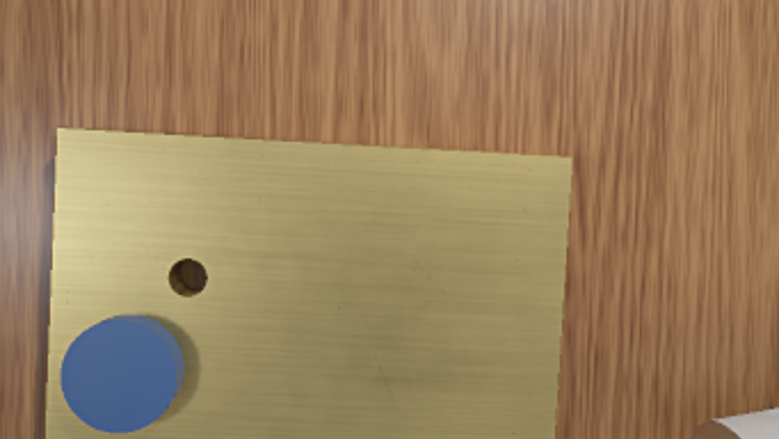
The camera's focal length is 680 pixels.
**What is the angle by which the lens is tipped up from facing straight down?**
4 deg.

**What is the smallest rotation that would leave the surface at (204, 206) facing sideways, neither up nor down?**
90 deg.

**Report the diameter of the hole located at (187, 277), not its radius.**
14 millimetres.

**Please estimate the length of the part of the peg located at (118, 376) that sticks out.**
11 millimetres.

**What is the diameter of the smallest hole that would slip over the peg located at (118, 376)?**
40 millimetres.

